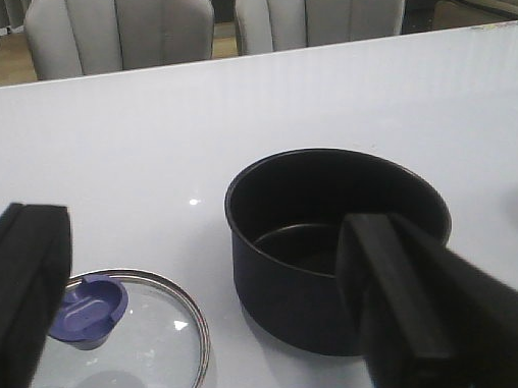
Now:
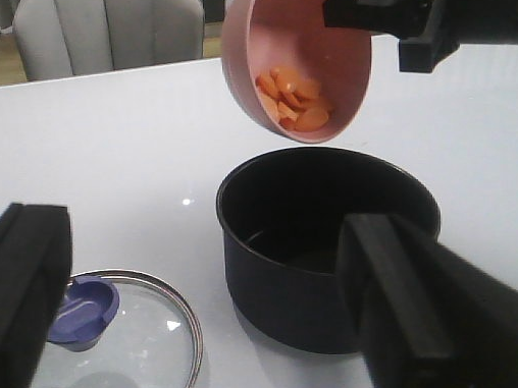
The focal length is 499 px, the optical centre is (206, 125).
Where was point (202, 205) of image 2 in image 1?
[209, 205]
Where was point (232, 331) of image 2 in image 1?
[240, 332]
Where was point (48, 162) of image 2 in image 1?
[58, 161]
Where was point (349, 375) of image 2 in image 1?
[354, 375]
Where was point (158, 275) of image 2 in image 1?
[166, 275]
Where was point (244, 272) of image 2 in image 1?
[251, 273]
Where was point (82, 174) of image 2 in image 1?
[91, 173]
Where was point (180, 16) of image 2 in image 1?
[190, 17]
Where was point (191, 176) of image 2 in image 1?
[199, 177]
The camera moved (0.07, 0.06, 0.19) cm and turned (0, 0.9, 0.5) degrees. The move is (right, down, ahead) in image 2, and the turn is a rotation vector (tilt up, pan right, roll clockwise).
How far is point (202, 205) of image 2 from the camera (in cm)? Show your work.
Match in image 1: (209, 205)
Lens distortion: small
Without the rotation = (209, 205) rotated by (0, -0.9, -0.5) degrees = (202, 205)
Parallax in x = 202 - 202 = 0 px, too small to triangulate
Depth by eye ~ 54.8 cm
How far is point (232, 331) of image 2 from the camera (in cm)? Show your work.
Match in image 1: (240, 332)
Lens distortion: small
Without the rotation = (240, 332) rotated by (0, -0.9, -0.5) degrees = (234, 332)
Parallax in x = 234 - 232 = 2 px, too small to triangulate
Depth by eye ~ 39.9 cm
